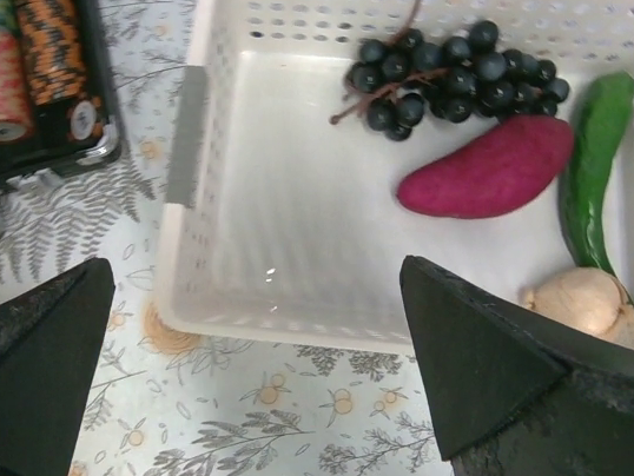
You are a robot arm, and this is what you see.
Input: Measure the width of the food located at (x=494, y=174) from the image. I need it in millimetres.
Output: 47 mm
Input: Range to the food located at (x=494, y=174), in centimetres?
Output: 29.8 cm
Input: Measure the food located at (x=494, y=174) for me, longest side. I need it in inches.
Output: 4.0 in
